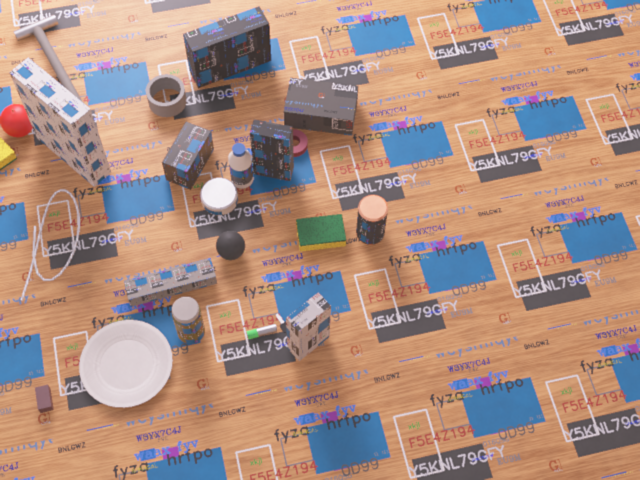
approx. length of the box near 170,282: 0.19 metres
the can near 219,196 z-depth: 2.37 metres
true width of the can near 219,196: 0.08 metres
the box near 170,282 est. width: 0.06 metres
